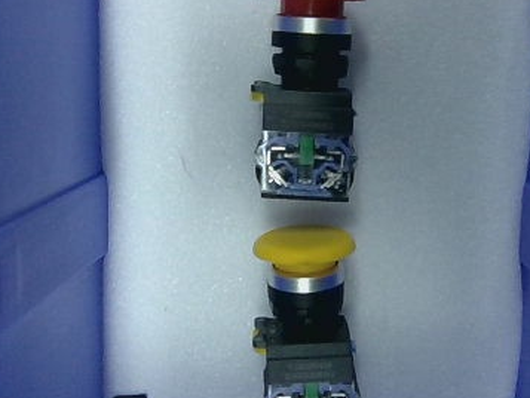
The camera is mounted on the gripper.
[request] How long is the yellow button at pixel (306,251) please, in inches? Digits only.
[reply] 1.4
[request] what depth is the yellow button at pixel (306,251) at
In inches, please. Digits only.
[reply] 10.0
